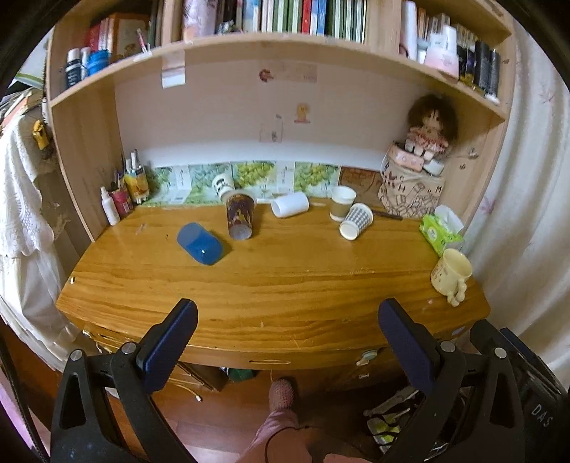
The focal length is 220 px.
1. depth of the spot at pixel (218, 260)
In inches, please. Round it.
roughly 19 inches
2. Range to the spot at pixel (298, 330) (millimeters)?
roughly 365 millimeters
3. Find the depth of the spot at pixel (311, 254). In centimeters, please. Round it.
roughly 51 centimeters
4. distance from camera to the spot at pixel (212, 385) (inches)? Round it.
roughly 28 inches
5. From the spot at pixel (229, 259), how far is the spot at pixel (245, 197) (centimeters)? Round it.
roughly 17 centimeters
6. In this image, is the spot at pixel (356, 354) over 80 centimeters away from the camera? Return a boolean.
false
